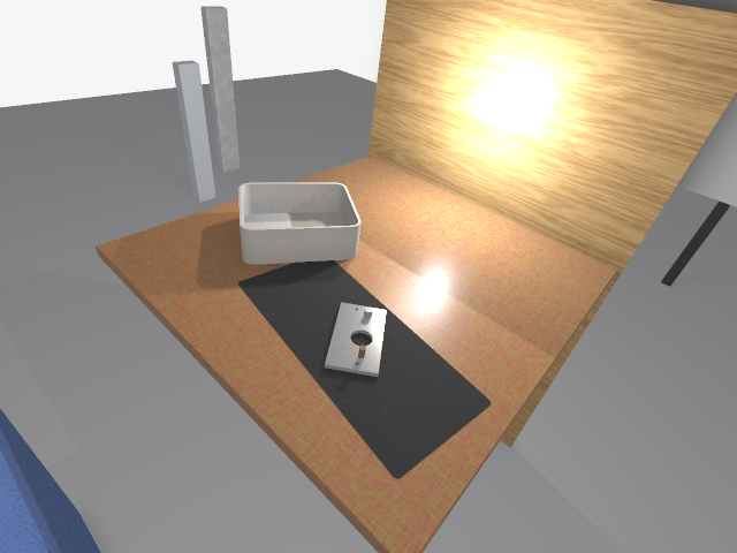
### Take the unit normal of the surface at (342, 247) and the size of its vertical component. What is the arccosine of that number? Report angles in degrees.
90°

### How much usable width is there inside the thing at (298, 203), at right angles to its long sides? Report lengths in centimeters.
20 centimeters

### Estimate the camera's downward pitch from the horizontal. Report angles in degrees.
38°

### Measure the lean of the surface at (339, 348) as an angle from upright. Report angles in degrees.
90°

